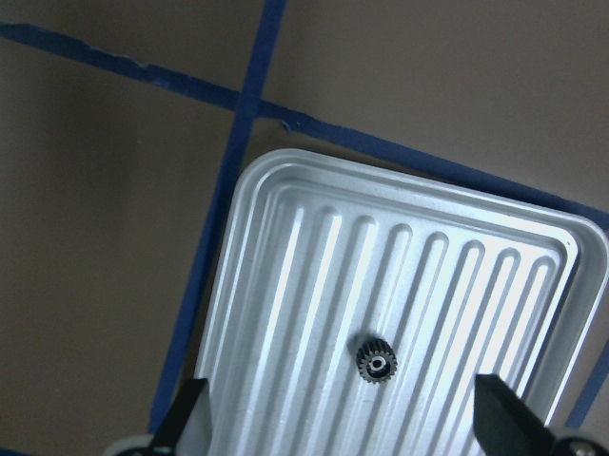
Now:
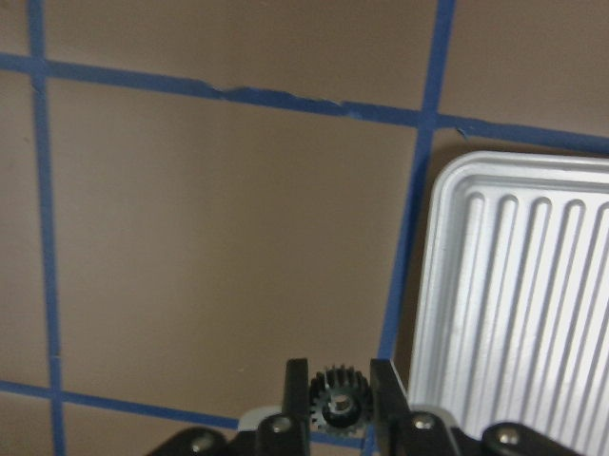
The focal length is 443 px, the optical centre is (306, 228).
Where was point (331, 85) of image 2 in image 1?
[137, 40]
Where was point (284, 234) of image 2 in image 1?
[60, 211]
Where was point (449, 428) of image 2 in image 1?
on the gripper
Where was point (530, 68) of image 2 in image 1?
[365, 68]
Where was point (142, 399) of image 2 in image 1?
out of view
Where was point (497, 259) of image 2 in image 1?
[309, 281]
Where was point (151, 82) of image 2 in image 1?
out of view
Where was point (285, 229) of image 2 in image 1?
[63, 205]
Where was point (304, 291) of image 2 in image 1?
[79, 287]
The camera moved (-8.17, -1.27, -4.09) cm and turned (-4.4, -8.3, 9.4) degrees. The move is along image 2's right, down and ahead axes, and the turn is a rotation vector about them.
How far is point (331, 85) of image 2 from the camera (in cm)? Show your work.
In image 1: (137, 40)
Lens distortion: small
Corrected for the turn = (137, 40) rotated by (4.4, 8.3, -9.4) degrees = (172, 34)
Disparity in x = 172 - 331 = -159 px
Pixels from centre = 172 - 306 = -134 px
Depth = (focal length * move right - pixels from centre * move ahead) / disparity = (443 * (-8.17) - (-134) * (-4.09)) / (-159) = (-3619.31 - 548.06) / (-159) = -4167.37 / (-159) = 26.2 cm
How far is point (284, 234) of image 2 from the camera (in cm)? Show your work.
In image 1: (60, 211)
Lens distortion: small
Corrected for the turn = (60, 211) rotated by (4.4, 8.3, -9.4) degrees = (135, 212)
Disparity in x = 135 - 284 = -149 px
Pixels from centre = 135 - 306 = -171 px
Depth = (focal length * move right - pixels from centre * move ahead) / disparity = (443 * (-8.17) - (-171) * (-4.09)) / (-149) = (-3619.31 - 699.39) / (-149) = -4318.7 / (-149) = 29.0 cm
